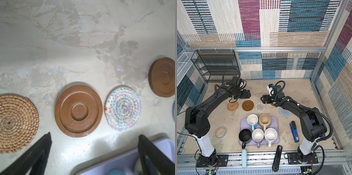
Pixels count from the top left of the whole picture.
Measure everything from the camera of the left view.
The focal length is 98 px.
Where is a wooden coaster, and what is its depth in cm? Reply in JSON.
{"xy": [78, 111], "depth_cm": 21.9}
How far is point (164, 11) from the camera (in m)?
0.285
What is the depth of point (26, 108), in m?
0.194
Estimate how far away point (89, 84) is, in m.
0.231
